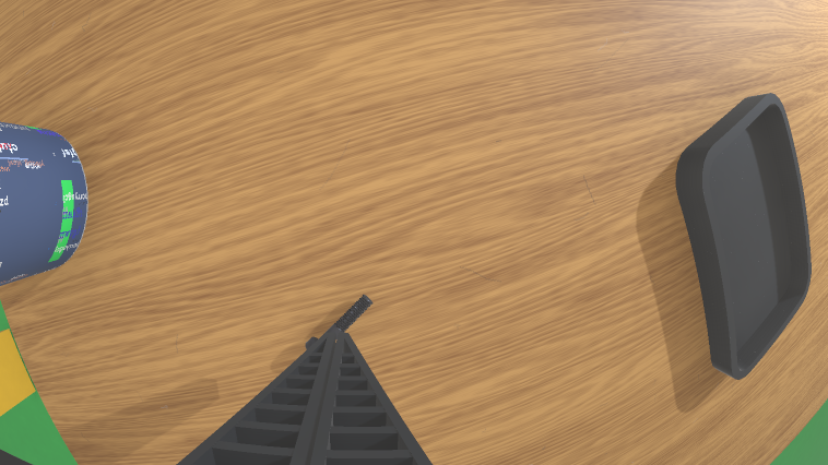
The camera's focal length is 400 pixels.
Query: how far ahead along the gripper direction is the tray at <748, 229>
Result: Projected onto the approach axis, the distance from the fingertips to the tray comes to 41 mm.
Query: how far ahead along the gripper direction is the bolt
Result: Projected onto the approach axis, the distance from the fingertips to the bolt comes to 26 mm.
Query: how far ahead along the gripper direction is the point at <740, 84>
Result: Projected onto the approach axis, the distance from the fingertips to the point at <740, 84> comes to 44 mm.
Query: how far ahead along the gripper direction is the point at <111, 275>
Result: Projected onto the approach axis, the distance from the fingertips to the point at <111, 275> comes to 29 mm.
